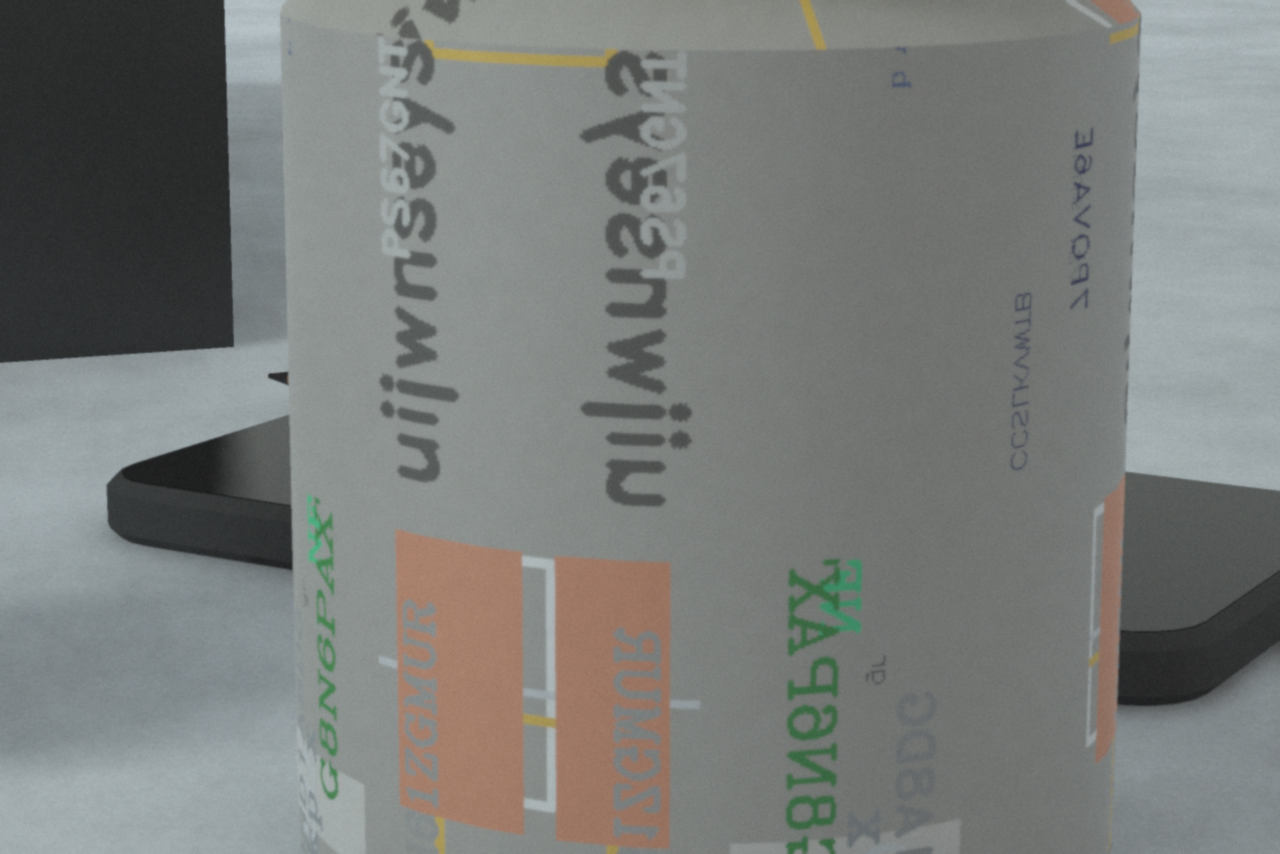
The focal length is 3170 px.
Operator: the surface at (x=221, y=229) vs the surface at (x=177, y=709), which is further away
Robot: The surface at (x=221, y=229).
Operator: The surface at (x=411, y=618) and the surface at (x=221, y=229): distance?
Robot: Just about 0.282 m.
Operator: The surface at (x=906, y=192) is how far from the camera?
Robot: Somewhere near 0.240 m.
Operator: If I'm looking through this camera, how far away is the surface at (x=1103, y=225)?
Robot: The camera is 0.256 m from the surface at (x=1103, y=225).
